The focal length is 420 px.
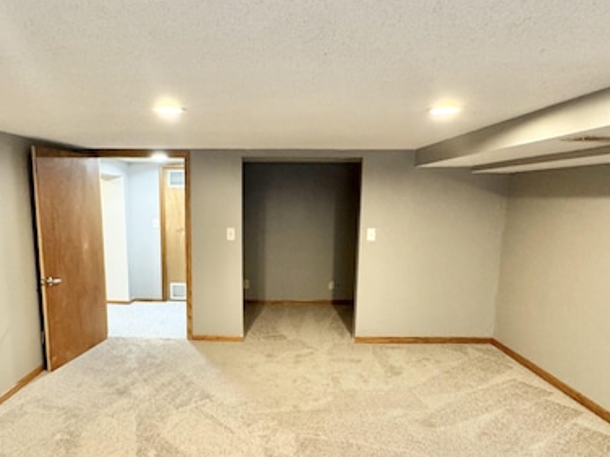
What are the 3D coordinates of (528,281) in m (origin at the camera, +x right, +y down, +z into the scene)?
(1.96, 0.50, 4.02)

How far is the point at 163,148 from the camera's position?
3.95m

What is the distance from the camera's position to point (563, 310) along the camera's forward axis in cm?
354

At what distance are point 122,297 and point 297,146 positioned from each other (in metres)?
3.61

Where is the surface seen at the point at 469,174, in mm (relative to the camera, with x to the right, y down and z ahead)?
(1551, -498, 4373)

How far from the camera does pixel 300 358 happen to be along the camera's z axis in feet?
12.8

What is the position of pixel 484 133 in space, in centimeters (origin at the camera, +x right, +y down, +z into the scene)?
(111, -58, 290)

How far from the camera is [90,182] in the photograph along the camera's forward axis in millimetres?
3923

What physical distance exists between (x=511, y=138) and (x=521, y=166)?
1.18 meters

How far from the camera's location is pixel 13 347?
2959mm

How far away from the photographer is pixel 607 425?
2.98 m

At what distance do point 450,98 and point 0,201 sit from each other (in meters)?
3.05

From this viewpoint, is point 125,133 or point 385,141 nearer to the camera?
point 125,133

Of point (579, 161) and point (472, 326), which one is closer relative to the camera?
point (579, 161)

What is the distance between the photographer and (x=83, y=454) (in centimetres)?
223

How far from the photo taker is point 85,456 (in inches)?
87.3

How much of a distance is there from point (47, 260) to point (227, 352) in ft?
6.01

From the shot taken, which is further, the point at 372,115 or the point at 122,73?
the point at 372,115

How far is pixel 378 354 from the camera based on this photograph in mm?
4112

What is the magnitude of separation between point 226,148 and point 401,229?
190cm

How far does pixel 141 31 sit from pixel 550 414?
11.3ft

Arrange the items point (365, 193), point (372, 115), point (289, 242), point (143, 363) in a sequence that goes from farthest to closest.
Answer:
point (289, 242) > point (365, 193) > point (143, 363) > point (372, 115)

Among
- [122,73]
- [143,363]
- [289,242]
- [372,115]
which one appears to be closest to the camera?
[122,73]
